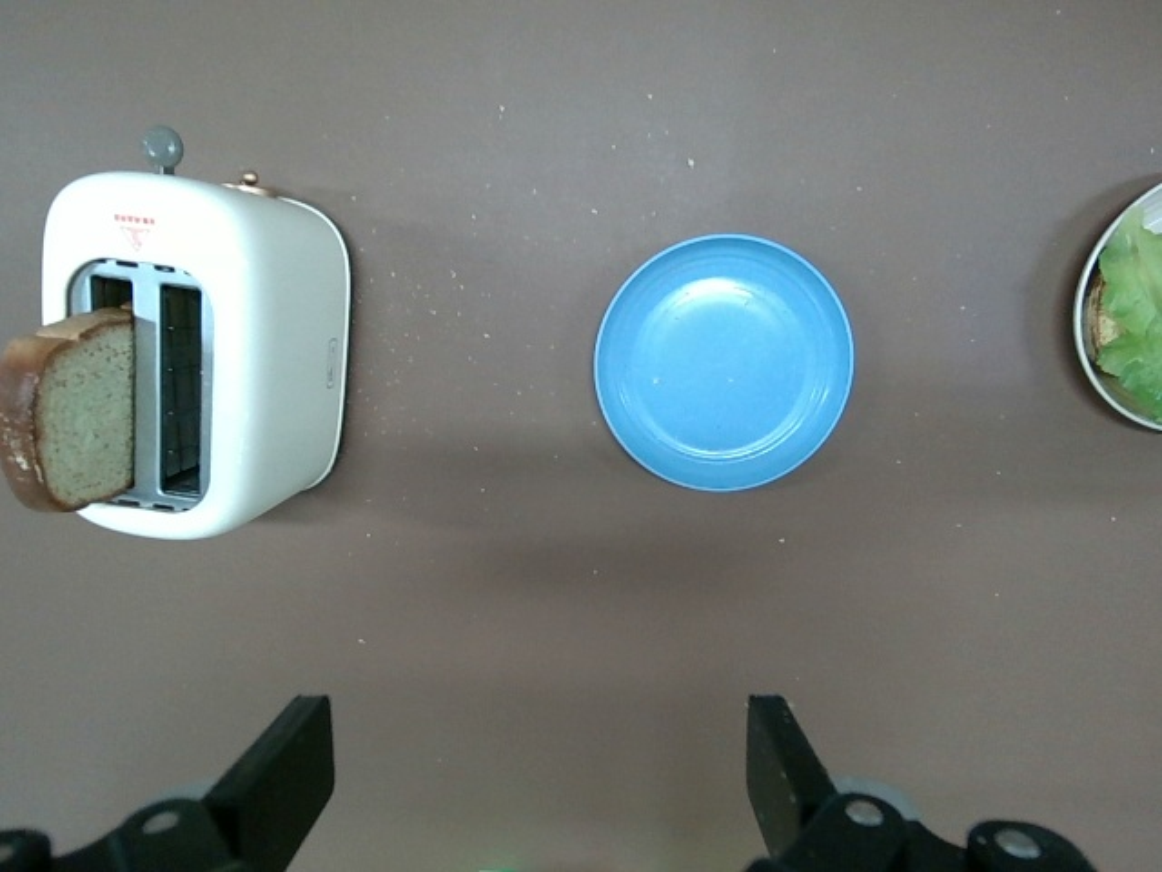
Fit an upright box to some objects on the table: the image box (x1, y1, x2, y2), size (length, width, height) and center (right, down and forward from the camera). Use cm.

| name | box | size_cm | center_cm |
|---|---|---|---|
| blue plate | [594, 234, 853, 490] | [19.5, 19.3, 2.1] | [11.1, -5.5, 55.6] |

